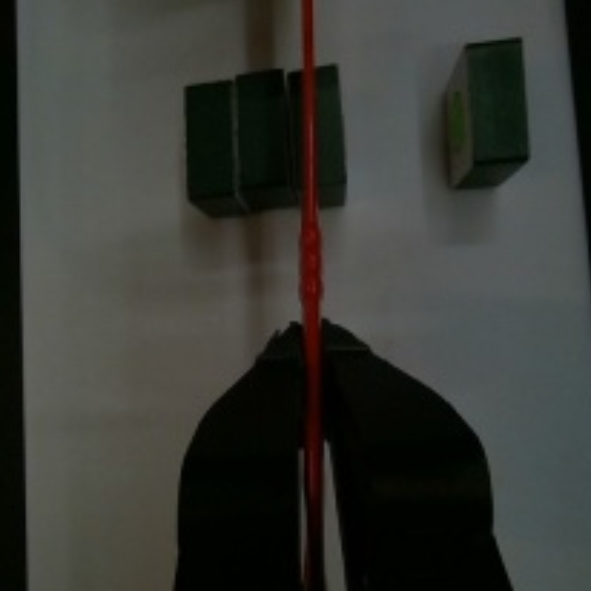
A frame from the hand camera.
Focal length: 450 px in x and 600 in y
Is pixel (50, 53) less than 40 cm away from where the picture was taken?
Yep
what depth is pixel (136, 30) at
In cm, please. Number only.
22.9
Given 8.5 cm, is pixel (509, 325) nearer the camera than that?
Nope
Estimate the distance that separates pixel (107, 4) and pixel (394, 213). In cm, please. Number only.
17.3
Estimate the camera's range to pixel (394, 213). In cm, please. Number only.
20.8
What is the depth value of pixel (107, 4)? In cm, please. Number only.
23.3
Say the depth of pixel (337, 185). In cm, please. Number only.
18.1
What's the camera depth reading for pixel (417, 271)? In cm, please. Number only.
20.6
